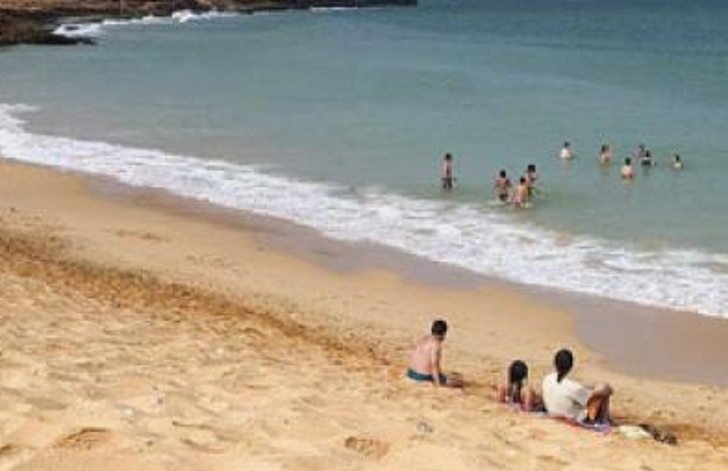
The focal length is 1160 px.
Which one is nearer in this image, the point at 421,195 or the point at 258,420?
the point at 258,420

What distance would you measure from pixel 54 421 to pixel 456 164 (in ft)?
62.0

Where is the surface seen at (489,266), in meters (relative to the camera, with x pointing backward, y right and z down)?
(-15.83, 1.70, 0.41)

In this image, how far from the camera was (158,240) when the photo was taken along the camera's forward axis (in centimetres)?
1621

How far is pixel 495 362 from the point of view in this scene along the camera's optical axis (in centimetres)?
1145

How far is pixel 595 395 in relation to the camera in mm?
9071

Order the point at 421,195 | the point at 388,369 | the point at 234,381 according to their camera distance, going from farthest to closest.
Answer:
the point at 421,195 > the point at 388,369 > the point at 234,381

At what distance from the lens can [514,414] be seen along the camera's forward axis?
9.05 m

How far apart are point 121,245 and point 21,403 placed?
934 centimetres

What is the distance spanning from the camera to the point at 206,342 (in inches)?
398

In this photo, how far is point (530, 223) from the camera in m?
18.9

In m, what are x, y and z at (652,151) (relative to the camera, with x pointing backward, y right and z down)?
(-27.31, 6.69, -1.96)

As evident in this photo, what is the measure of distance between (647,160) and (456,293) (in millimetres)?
11445

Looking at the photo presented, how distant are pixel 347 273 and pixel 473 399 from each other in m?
5.76

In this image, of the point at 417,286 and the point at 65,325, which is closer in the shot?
the point at 65,325

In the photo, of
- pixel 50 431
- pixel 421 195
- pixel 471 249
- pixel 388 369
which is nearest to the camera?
pixel 50 431

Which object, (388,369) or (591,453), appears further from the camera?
(388,369)

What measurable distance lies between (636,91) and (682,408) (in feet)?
110

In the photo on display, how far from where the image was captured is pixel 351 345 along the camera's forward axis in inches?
450

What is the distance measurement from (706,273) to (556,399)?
282 inches

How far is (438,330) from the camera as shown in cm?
1005

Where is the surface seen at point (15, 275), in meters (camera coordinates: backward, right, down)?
(-12.09, -3.69, 0.42)

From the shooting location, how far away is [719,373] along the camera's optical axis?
11.6m
